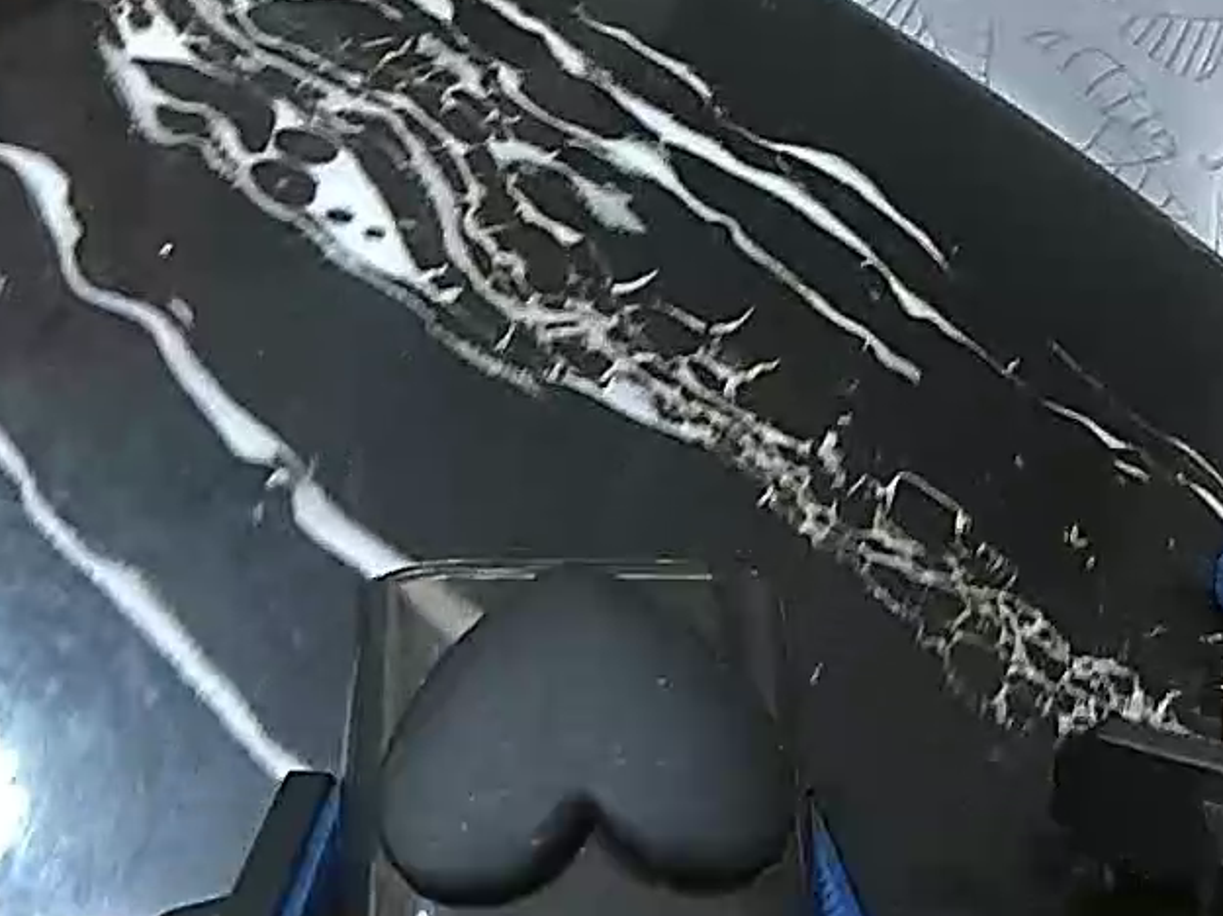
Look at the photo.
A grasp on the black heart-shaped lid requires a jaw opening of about 3.3 centimetres.
